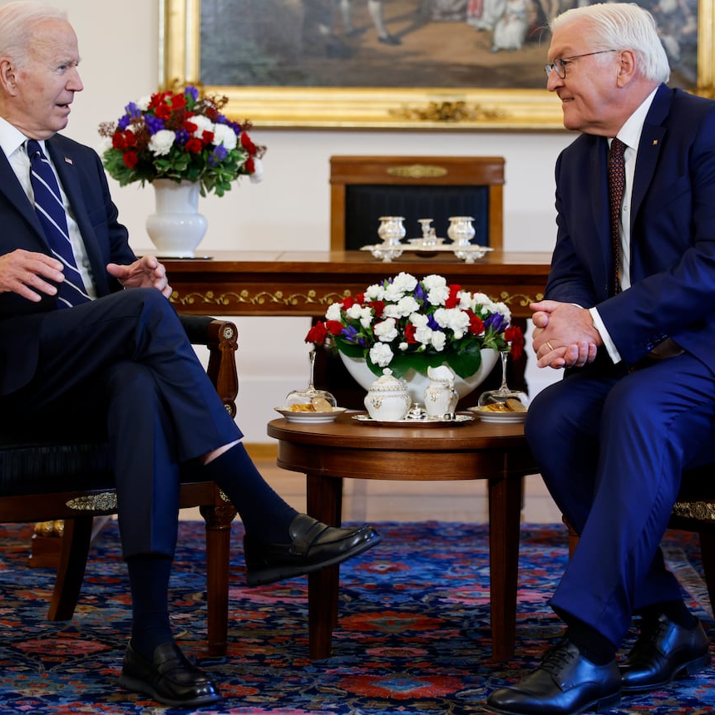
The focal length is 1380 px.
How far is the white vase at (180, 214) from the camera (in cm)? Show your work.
Edges: (174, 181), (174, 258)
Physical span ≈ 22.0 cm
Span in pixels = 258 - 181 = 77 px
Distance from the camera = focal length * physical span / span in pixels = 1380 * 22.0 / 77 = 394.3 cm
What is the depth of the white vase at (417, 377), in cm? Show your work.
Edges: (343, 363), (499, 356)
Physical span ≈ 33.7 cm
Span in pixels = sqrt((499 - 343)^2 + (363 - 356)^2) = 156 px
Distance from the camera = focal length * physical span / span in pixels = 1380 * 33.7 / 156 = 298.1 cm
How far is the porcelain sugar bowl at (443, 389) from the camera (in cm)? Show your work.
Edges: (441, 365), (440, 420)
Physical span ≈ 11.5 cm
Span in pixels = sqrt((441 - 440)^2 + (420 - 365)^2) = 55 px
Distance from the camera = focal length * physical span / span in pixels = 1380 * 11.5 / 55 = 288.5 cm
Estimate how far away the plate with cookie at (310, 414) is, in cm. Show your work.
Edges: (275, 411), (346, 411)
Physical span ≈ 15.0 cm
Span in pixels = 346 - 275 = 71 px
Distance from the camera = focal length * physical span / span in pixels = 1380 * 15.0 / 71 = 291.5 cm
